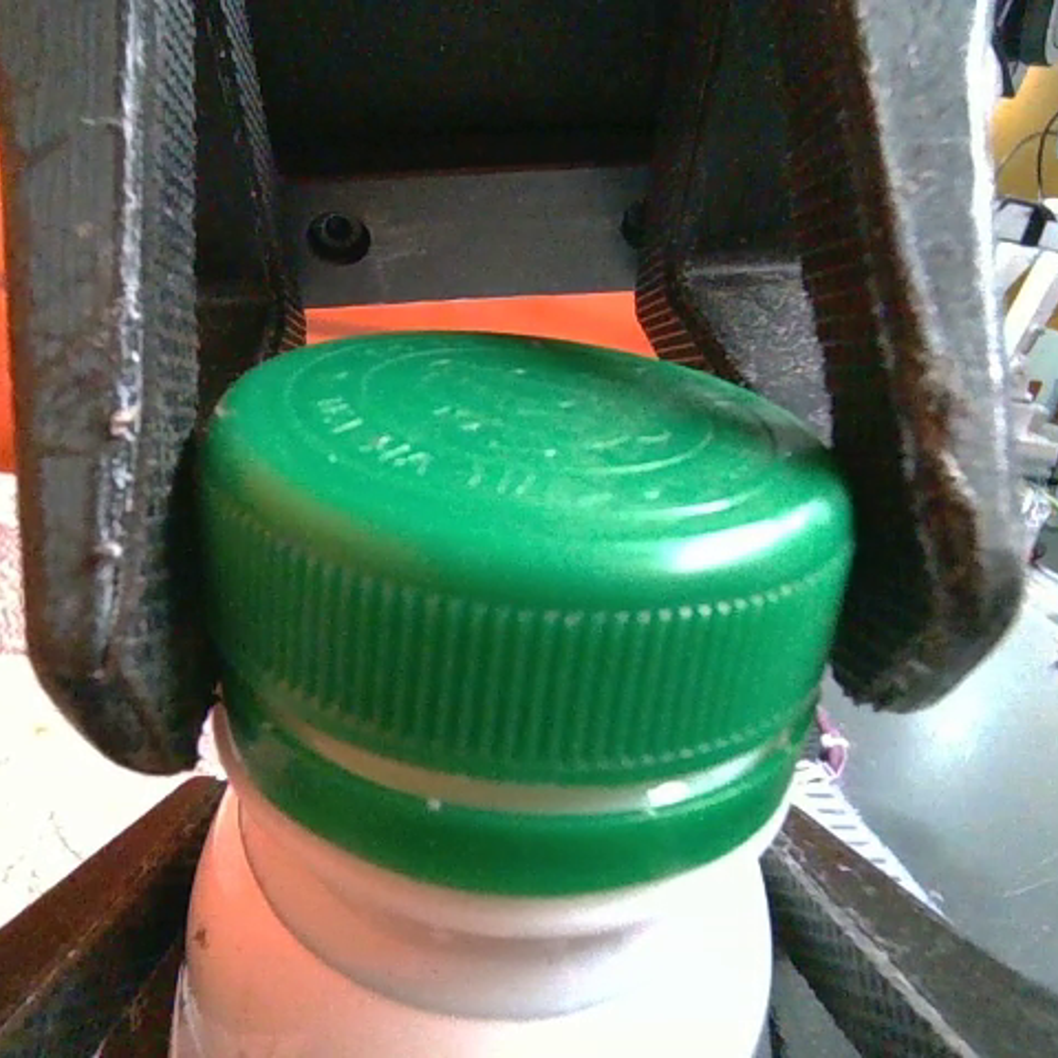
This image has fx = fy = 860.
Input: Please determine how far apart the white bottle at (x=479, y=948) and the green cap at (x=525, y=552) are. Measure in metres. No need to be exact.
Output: 0.03
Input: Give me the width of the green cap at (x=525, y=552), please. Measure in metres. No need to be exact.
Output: 0.04
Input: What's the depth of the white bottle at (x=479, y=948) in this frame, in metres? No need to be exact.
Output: 0.06
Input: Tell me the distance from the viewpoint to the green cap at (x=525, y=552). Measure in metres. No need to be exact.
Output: 0.05
